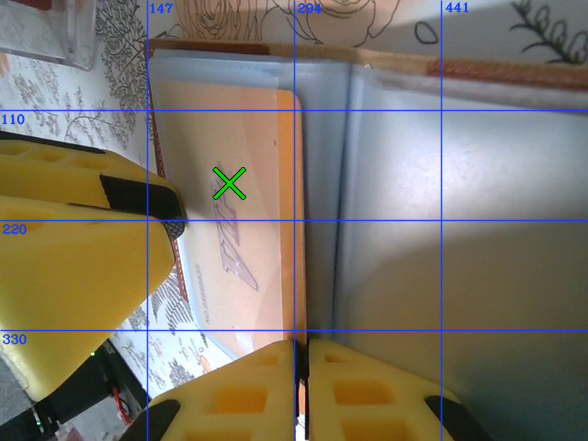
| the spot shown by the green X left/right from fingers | left 18 millimeters |
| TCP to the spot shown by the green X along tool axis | 15 millimeters |
